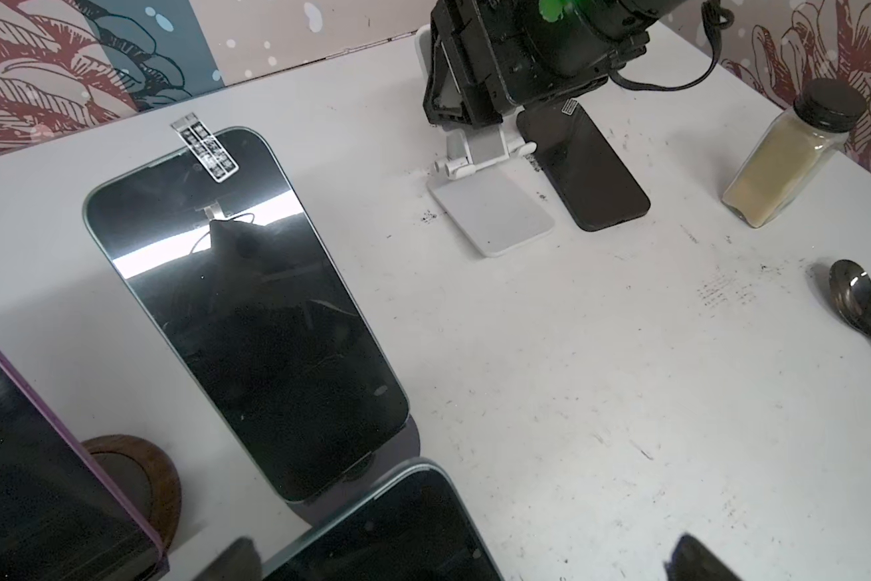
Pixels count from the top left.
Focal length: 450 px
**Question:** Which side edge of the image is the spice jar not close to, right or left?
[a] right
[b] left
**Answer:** b

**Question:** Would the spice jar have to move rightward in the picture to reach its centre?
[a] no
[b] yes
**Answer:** a

